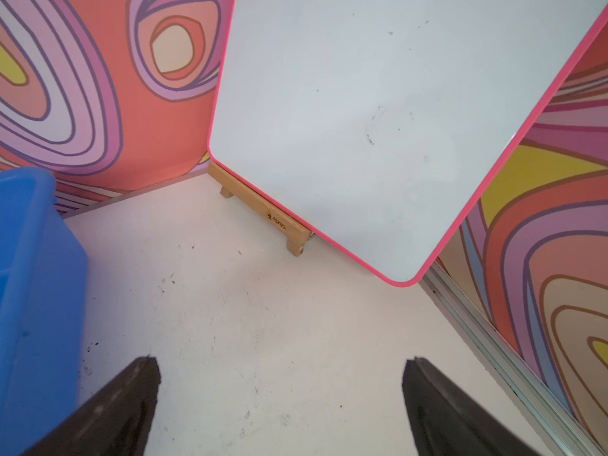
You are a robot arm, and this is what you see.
Estimate the distance between the fingertips and the pink-edged whiteboard at 377,106.
[a] 2 inches
[b] 6 inches
[c] 4 inches
[d] 10 inches
[d]
